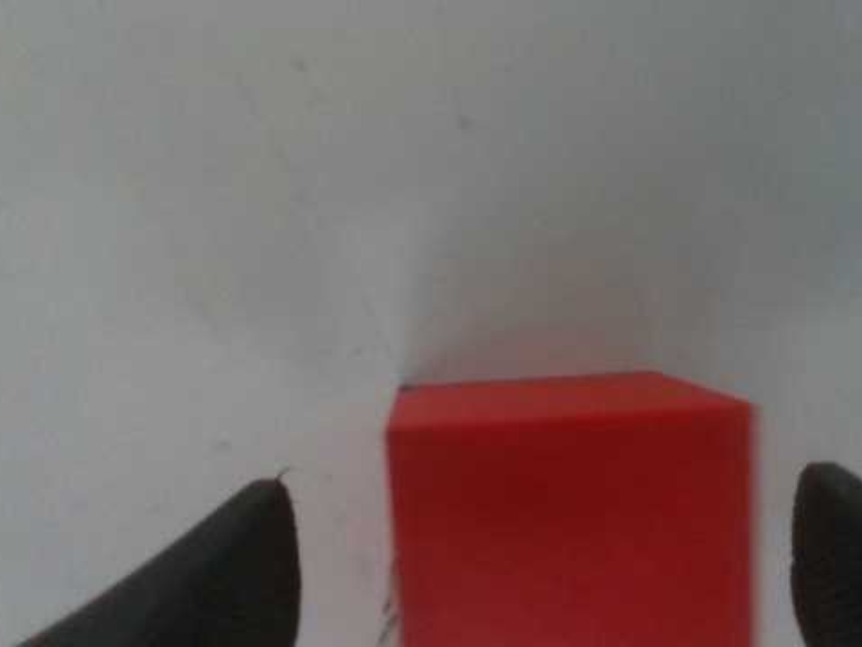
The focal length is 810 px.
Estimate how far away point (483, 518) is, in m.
0.116
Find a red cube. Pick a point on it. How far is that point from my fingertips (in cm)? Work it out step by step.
Where the fingertips would meet: at (553, 523), depth ≈ 11.9 cm
Red cube: at (573, 477), depth ≈ 11.7 cm
Forward = object depth − fingertip depth = 11.7 − 11.9 = -0.2 cm
Right of the fingertips ≈ 0.3 cm
Down from the fingertips ≈ -0.7 cm
Distance = √(forward² + right² + down²) = √((-0.2)² + 0.3² + (-0.7)²) = 0.8 cm
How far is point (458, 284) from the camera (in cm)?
15.7
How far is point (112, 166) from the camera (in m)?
0.149
